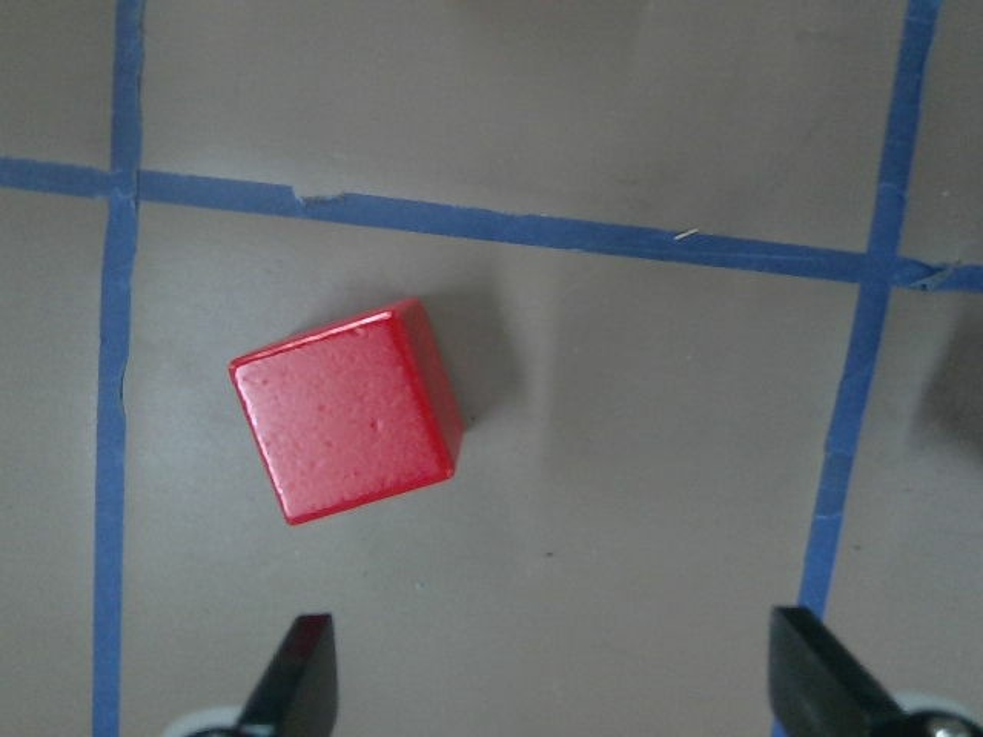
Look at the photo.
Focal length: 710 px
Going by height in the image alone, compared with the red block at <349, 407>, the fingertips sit lower.
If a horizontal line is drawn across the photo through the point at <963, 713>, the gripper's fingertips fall above it.
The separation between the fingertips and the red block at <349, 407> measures 76 mm.
